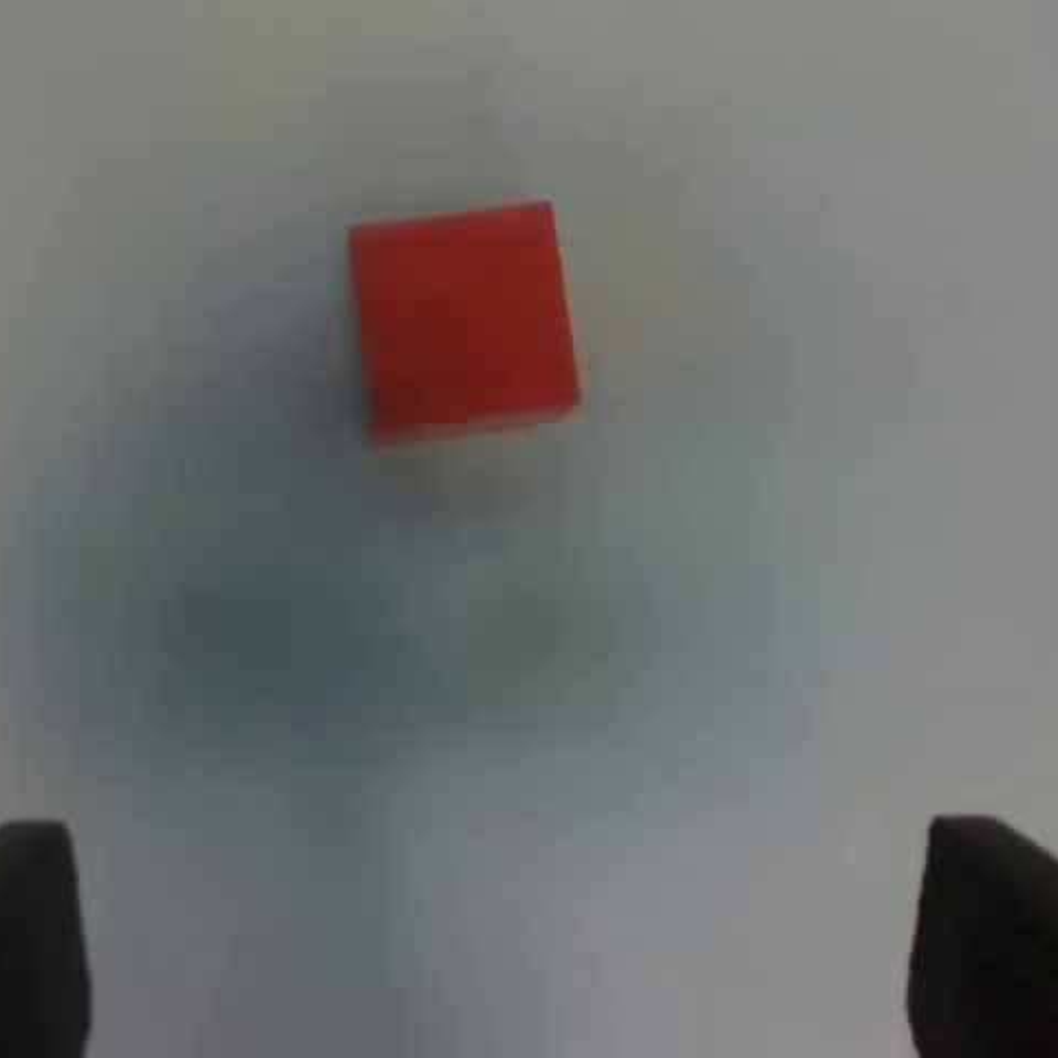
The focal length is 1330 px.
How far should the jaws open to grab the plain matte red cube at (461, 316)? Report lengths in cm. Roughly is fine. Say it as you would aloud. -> four centimetres
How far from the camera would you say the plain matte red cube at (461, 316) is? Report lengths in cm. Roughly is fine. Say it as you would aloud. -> twenty-six centimetres
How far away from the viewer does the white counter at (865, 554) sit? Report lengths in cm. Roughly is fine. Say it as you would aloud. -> thirty centimetres
